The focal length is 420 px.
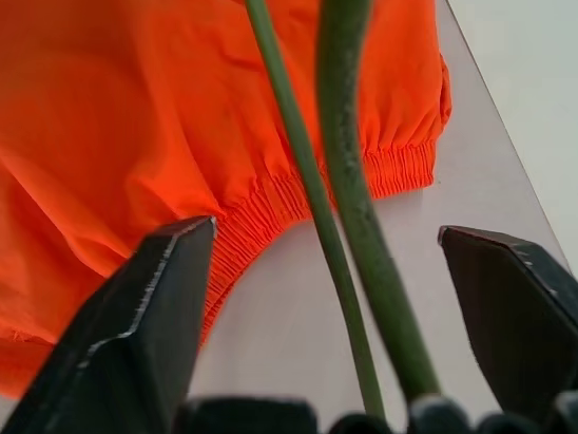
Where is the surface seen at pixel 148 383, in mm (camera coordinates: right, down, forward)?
(-21, 25, 62)

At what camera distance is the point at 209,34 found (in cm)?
17.2

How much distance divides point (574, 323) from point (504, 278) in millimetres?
15

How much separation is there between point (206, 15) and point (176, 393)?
6.03 inches

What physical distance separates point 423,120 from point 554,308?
15.2 cm

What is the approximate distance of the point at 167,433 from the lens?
6.7 centimetres

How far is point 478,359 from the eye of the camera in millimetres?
83

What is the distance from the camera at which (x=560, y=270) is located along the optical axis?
67 millimetres

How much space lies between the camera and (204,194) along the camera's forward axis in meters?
0.16

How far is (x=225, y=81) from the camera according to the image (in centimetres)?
17.3

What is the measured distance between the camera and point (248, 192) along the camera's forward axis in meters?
0.17

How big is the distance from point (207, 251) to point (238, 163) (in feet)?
0.26

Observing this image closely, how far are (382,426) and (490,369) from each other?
0.096ft

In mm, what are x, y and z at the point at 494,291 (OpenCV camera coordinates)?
(38, 14, 76)

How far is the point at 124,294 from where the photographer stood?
6.4 centimetres

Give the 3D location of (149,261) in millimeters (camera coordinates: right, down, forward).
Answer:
(-23, 7, 70)

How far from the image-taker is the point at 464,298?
0.09m

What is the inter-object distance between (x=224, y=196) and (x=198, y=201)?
0.047 feet
